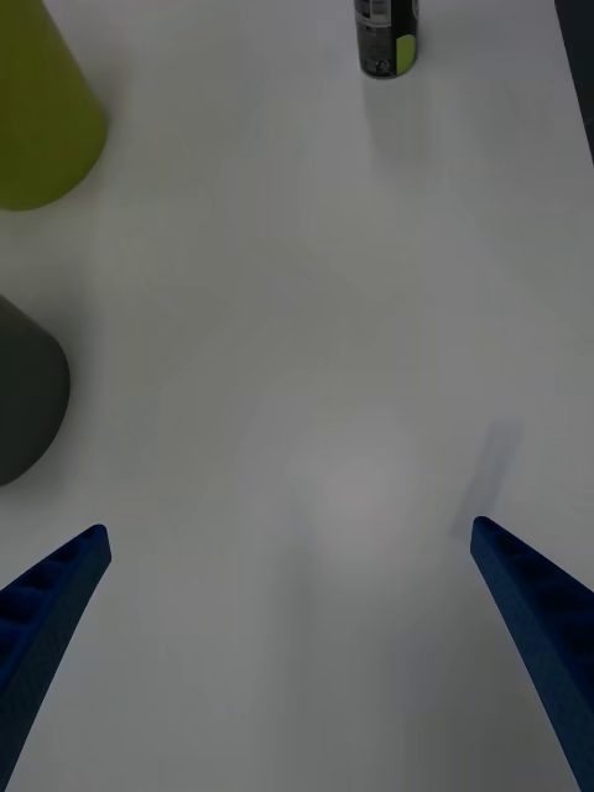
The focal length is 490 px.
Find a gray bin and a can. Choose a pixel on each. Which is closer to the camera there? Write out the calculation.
Gray bin: at (27, 390), depth ≈ 35.9 cm
Can: at (387, 35), depth ≈ 40.9 cm
Depths: 35.9 < 40.9
Closer to the camera: gray bin
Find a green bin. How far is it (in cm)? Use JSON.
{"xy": [37, 111], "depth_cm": 41.6}
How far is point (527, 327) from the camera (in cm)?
35.2
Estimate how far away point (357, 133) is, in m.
0.437
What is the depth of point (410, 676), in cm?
29.5
